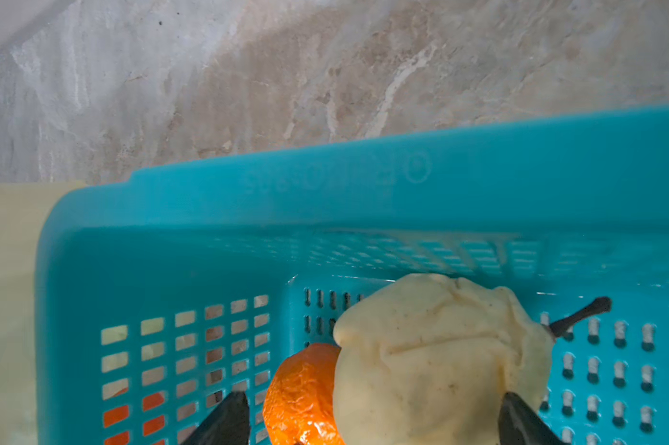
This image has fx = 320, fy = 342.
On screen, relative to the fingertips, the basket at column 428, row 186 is higher.
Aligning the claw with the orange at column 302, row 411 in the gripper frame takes 31 mm to the left and 47 mm down.
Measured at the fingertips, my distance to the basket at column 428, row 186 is 68 mm.
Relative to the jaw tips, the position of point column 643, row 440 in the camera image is lower.
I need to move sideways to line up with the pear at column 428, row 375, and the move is 17 mm to the right.
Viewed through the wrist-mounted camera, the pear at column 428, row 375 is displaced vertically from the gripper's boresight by 3 mm up.
